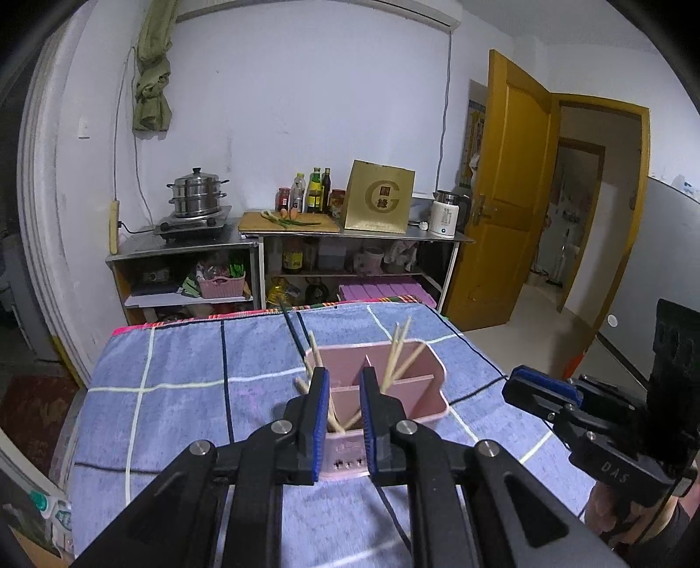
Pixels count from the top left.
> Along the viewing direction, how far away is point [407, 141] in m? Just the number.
1.41
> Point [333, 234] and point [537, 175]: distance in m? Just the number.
1.50
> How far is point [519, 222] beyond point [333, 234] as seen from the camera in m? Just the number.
0.38
